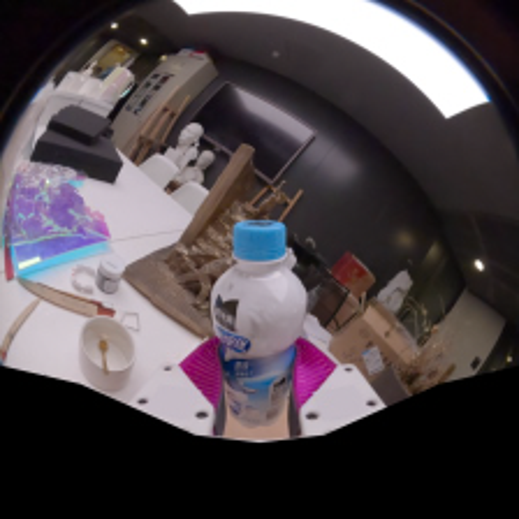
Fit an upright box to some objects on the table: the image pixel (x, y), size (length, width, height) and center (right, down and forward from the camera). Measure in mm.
small glass jar: [110, 272]; [53, 45, 57]; [-293, 35, 312] mm

